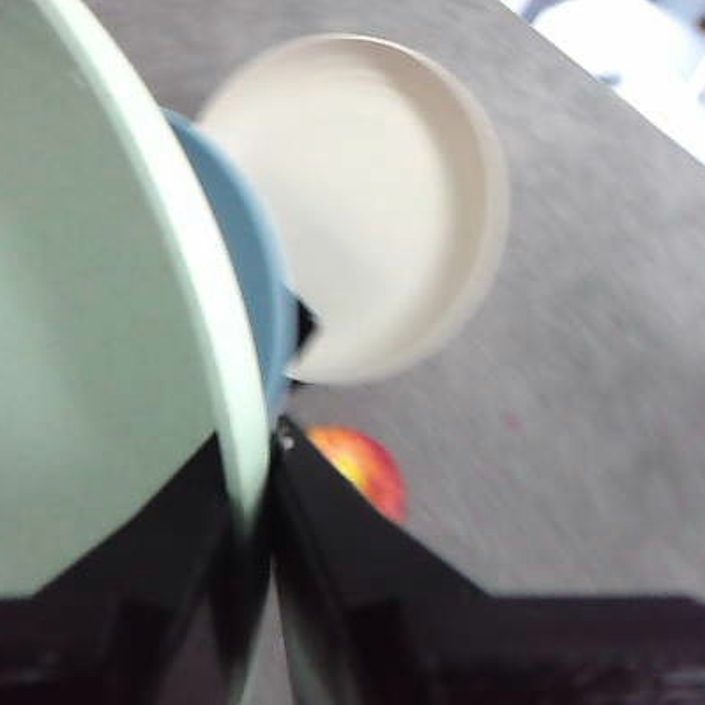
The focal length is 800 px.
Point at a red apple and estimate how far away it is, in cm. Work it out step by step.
Pixel: (368, 465)
Endpoints: (329, 426), (405, 502)
Size in the image = √((405 - 329)² + (502 - 426)²) = 107 px
Real size ≈ 5.3 cm
Distance from the camera = focal length · real size / size in the image = 800 · 5.3 / 107 = 39.6 cm
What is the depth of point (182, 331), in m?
0.138
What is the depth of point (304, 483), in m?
0.105
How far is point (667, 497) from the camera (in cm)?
53.2
